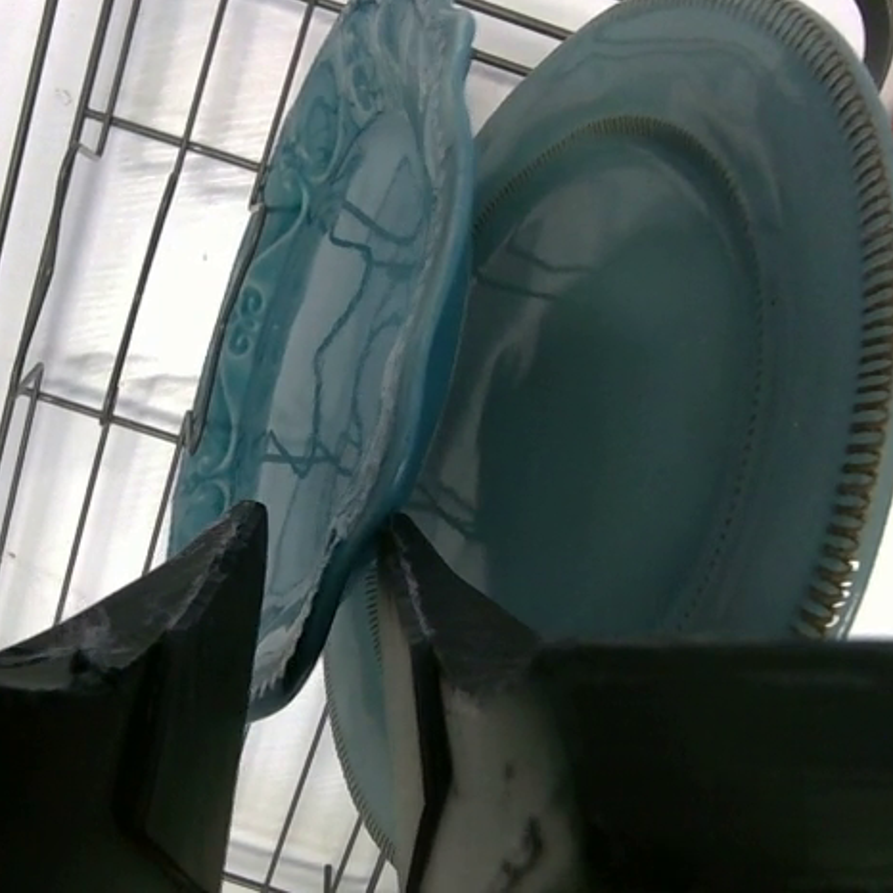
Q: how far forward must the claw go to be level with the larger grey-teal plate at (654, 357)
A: 23 mm
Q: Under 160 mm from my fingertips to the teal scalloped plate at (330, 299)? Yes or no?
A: yes
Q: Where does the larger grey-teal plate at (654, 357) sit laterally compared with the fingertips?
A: right 65 mm
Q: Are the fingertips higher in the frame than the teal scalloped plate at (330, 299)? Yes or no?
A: no
